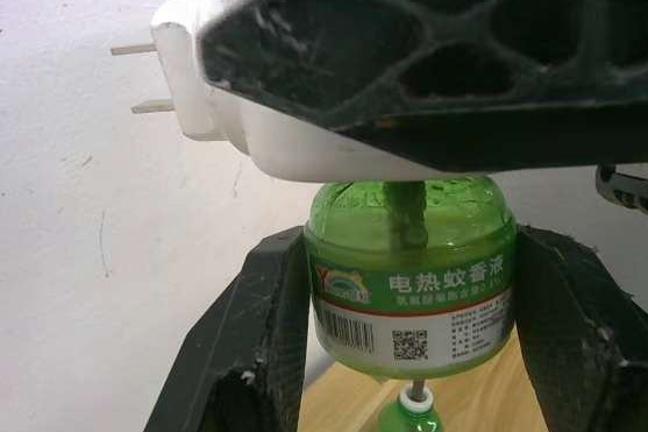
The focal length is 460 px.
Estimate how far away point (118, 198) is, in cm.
28.8
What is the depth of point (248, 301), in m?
0.069
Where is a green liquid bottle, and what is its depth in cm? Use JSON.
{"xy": [410, 278], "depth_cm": 7.6}
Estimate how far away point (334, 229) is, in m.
0.082
